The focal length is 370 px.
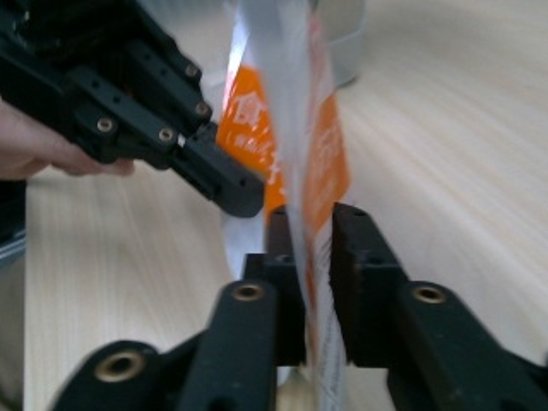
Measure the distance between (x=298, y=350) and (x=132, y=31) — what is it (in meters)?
0.17

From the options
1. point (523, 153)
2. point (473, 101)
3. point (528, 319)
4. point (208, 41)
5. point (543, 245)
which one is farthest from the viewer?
point (208, 41)

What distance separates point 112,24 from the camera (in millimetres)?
166

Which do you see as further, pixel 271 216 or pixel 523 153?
pixel 523 153

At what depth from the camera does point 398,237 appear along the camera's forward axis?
0.766 ft

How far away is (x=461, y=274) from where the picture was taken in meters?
0.21

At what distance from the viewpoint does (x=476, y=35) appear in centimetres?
37.5

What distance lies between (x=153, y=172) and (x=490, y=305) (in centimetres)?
26.6

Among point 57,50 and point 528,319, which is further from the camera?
point 528,319

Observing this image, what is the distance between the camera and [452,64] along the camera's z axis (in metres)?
0.35

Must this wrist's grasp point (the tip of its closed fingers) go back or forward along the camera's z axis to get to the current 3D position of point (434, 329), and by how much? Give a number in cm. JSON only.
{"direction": "back", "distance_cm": 5.4}

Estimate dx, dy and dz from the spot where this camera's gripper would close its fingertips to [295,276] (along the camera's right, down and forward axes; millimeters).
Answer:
(-6, 8, -37)

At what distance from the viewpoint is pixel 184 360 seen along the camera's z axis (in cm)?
6.0

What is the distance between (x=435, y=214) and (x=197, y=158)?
0.16m

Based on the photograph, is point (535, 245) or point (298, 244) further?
point (535, 245)

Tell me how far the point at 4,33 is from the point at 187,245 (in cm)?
15.7

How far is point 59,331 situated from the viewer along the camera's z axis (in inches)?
9.18

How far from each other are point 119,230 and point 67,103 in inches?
6.08

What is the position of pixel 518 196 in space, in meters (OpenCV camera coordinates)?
(0.158, -0.006, 0.237)

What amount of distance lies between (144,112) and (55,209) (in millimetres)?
207

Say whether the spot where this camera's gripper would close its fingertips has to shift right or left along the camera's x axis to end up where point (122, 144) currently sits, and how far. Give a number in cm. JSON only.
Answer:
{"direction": "left", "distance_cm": 7.2}

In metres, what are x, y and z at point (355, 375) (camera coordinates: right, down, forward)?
(0.041, 0.085, 0.184)

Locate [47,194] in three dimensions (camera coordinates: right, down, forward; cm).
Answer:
(-19.9, -1.0, 32.8)

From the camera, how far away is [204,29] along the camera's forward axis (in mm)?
394

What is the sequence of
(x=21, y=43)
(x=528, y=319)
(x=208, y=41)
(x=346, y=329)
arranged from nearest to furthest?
(x=346, y=329) → (x=21, y=43) → (x=528, y=319) → (x=208, y=41)

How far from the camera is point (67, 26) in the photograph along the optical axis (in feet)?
0.51

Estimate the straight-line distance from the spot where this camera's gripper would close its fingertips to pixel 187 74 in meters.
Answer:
0.11
